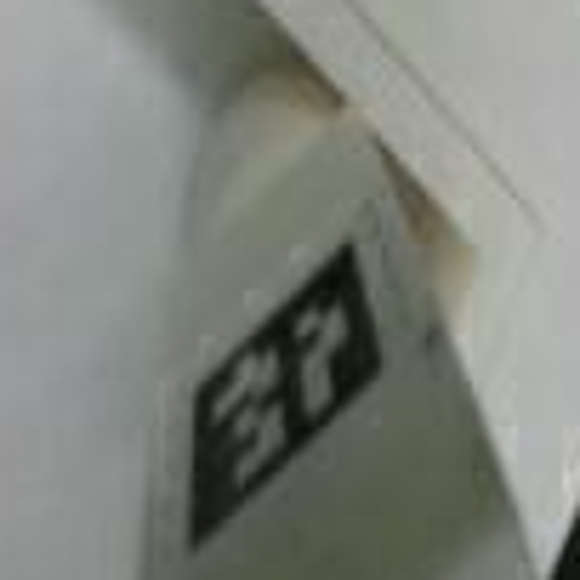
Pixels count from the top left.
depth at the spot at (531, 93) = 0.132 meters
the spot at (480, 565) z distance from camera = 0.061 meters
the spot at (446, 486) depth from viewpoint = 0.067 meters
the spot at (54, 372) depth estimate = 0.158 meters
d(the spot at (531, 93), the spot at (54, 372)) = 0.085 meters
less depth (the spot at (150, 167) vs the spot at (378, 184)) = the spot at (378, 184)
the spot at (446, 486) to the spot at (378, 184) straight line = 0.042 meters
